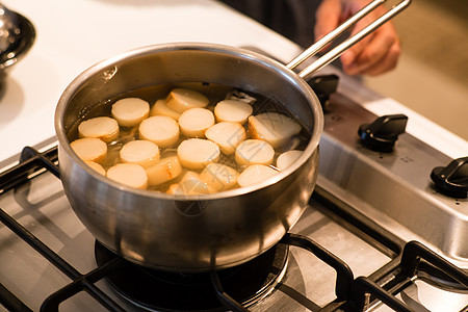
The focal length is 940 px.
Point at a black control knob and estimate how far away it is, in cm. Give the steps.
Position in the image: (383, 132)
Edges: (363, 143), (407, 119)
Size in pixels = √((407 − 363)² + (143 − 119)²) = 50 px
Actual size ≈ 4.2 cm
Distance from the camera = focal length × actual size / size in pixels = 940 × 4.2 / 50 = 79.0 cm
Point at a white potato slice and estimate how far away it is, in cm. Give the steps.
Position in the image: (273, 128)
Edges: (249, 125), (300, 131)
Size in pixels = √((300 − 249)² + (131 − 125)²) = 51 px
Actual size ≈ 4.0 cm
Distance from the camera = focal length × actual size / size in pixels = 940 × 4.0 / 51 = 73.7 cm
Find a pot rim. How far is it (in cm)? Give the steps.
Position in the image: (199, 48)
Edges: (55, 112), (321, 117)
Size in pixels = √((321 − 55)² + (117 − 112)²) = 266 px
Actual size ≈ 19.1 cm
Distance from the camera = focal length × actual size / size in pixels = 940 × 19.1 / 266 = 67.5 cm
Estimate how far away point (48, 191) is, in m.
0.77
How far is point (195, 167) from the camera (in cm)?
69.0
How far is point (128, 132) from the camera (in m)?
0.73
